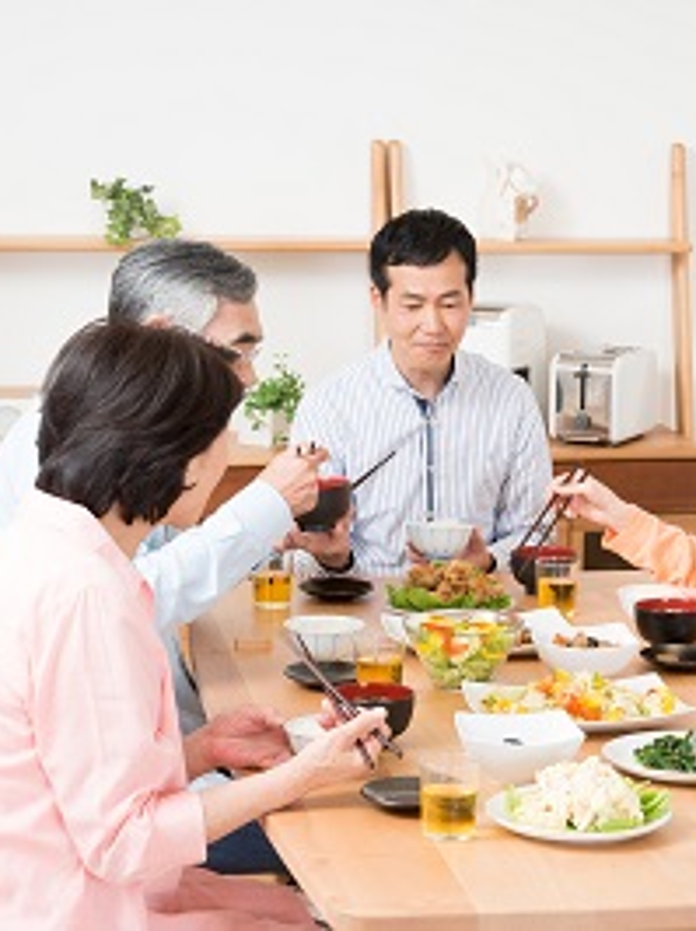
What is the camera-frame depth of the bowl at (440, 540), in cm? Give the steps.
Edges: (406, 540), (471, 540)
True span across the view: about 11.4 cm
Span in pixels = 471 - 406 = 65 px
Focal length: about 2710 px
Distance from the camera = focal length * true span / span in pixels = 2710 * 11.4 / 65 = 475.3 cm
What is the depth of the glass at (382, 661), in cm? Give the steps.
Edges: (379, 633), (379, 682)
True span across the view: about 6.9 cm
Span in pixels = 682 - 633 = 49 px
Distance from the camera = focal length * true span / span in pixels = 2710 * 6.9 / 49 = 381.6 cm
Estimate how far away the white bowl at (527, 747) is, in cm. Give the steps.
Edges: (457, 739), (585, 738)
True span across the view: about 16.2 cm
Span in pixels = sqrt((585 - 457)^2 + (739 - 738)^2) = 128 px
Distance from the camera = focal length * true span / span in pixels = 2710 * 16.2 / 128 = 343.0 cm
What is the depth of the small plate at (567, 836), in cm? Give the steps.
Edges: (484, 812), (670, 822)
True span across the view: about 21.7 cm
Span in pixels = sqrt((670 - 484)^2 + (822 - 812)^2) = 186 px
Distance from the camera = focal length * true span / span in pixels = 2710 * 21.7 / 186 = 316.2 cm
